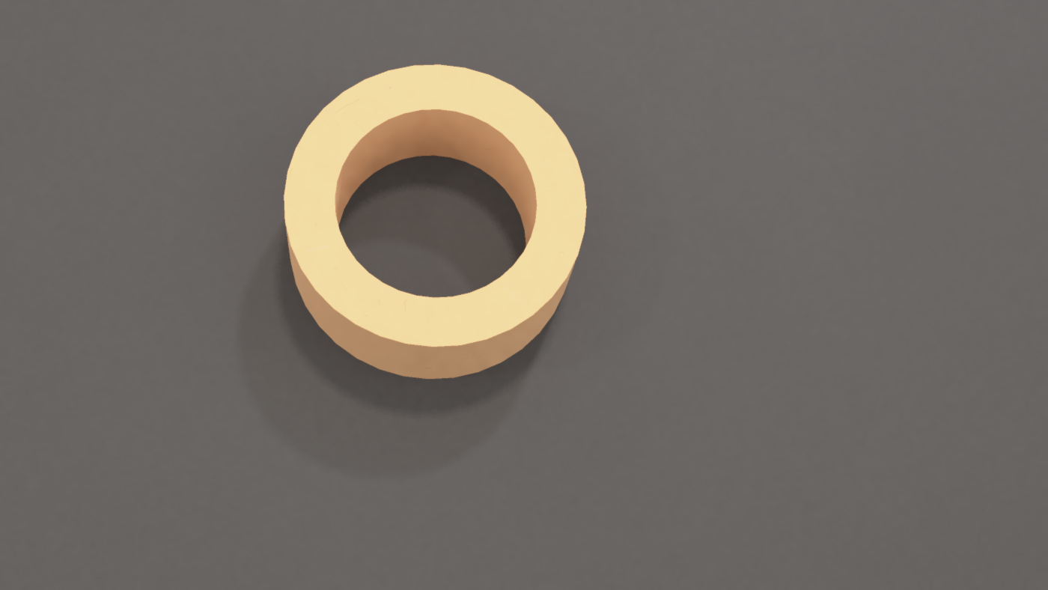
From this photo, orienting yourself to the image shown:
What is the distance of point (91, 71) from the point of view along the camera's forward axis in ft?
0.911

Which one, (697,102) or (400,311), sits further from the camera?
(697,102)

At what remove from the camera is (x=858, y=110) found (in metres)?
0.289

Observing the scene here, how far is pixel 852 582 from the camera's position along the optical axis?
0.262 m

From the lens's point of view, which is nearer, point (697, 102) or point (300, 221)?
point (300, 221)

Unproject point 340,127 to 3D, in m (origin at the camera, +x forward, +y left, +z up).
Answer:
(0.258, 0.029, 0.027)

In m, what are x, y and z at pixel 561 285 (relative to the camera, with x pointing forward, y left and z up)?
(0.255, -0.006, 0.001)

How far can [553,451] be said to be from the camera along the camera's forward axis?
26.4cm

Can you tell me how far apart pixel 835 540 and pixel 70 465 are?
0.124 meters

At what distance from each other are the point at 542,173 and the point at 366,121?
2.9 centimetres

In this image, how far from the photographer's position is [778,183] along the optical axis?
11.14 inches

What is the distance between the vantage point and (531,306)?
252 mm

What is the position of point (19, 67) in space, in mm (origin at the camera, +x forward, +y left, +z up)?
(277, 87, 39)

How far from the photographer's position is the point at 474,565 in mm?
257

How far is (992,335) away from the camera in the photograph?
278 millimetres

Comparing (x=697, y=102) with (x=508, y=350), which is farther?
(x=697, y=102)

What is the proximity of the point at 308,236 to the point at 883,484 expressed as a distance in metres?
0.103

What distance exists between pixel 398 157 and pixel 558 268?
0.040m

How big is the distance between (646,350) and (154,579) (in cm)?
8.8

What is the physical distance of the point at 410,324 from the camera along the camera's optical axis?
0.249 metres
